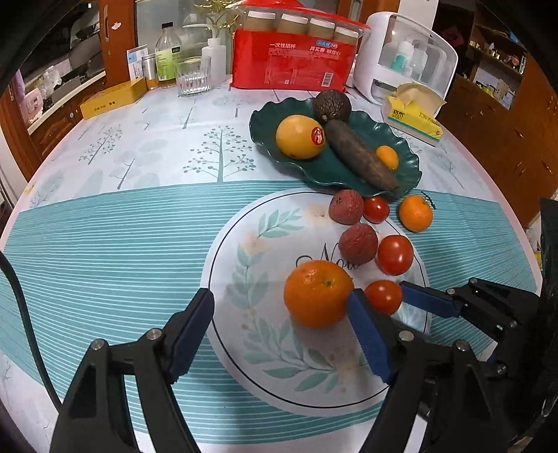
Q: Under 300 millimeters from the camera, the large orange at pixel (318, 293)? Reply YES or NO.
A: YES
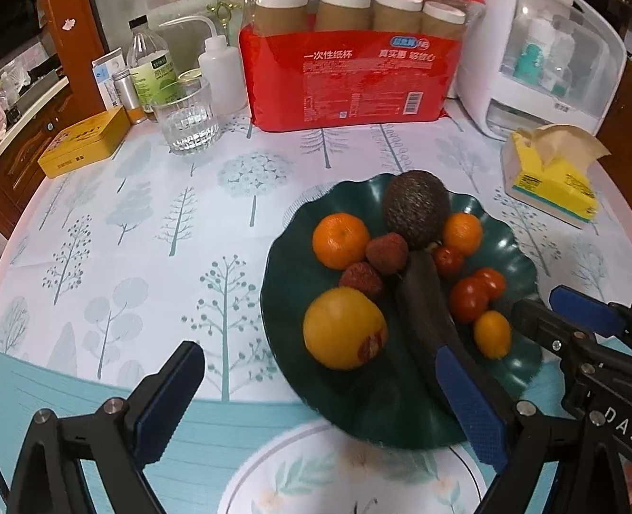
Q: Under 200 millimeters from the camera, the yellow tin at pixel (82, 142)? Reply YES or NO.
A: NO
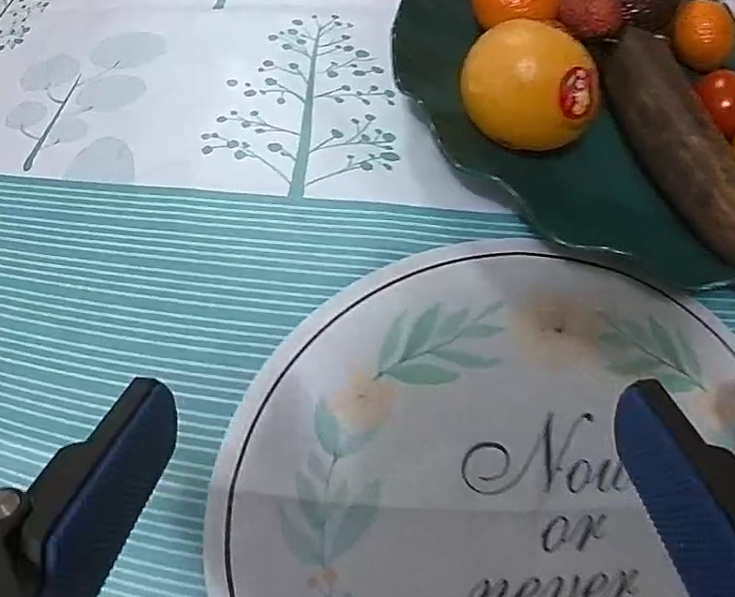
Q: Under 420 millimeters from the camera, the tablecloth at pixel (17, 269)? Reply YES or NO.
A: YES
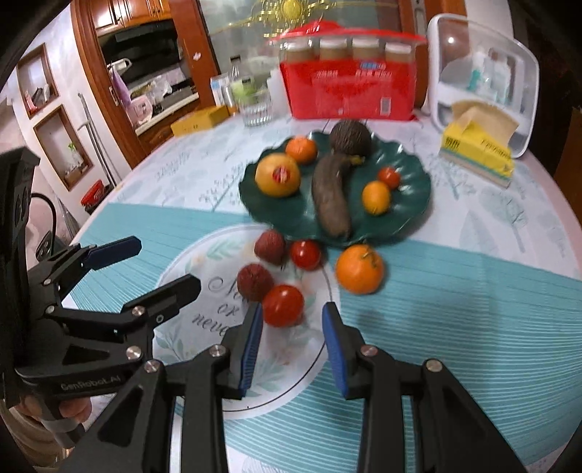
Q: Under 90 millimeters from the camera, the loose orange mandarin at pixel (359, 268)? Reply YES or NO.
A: NO
